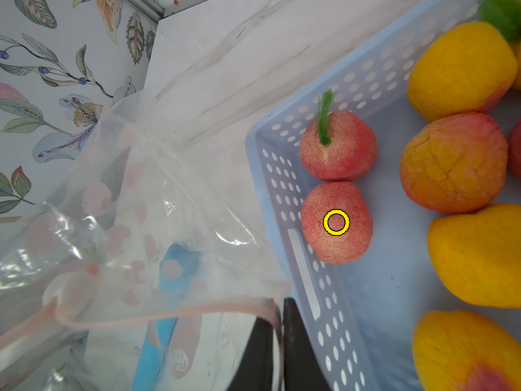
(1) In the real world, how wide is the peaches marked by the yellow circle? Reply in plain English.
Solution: The peaches marked by the yellow circle: about 5.4 centimetres.
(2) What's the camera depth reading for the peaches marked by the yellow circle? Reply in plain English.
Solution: It's 17.3 centimetres away.
